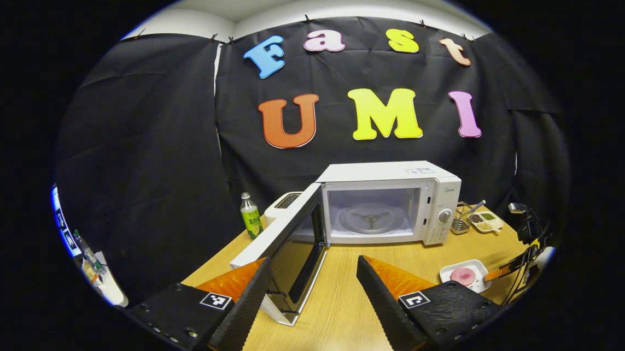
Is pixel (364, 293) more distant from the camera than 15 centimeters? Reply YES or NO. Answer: YES
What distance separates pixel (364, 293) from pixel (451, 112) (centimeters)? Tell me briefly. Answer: Pixel (451, 112) lies at a distance from pixel (364, 293) of about 95.5 centimeters.
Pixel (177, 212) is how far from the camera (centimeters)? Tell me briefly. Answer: In camera coordinates, pixel (177, 212) has a depth of 62.4 centimeters.
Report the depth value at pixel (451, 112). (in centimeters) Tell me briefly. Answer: The camera is separated from pixel (451, 112) by 62.2 centimeters.
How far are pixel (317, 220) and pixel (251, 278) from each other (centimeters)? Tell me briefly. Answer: The estimated distance from pixel (251, 278) to pixel (317, 220) is 36.1 centimeters.
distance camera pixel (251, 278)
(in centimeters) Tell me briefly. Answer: The depth of pixel (251, 278) is 9.7 centimeters.
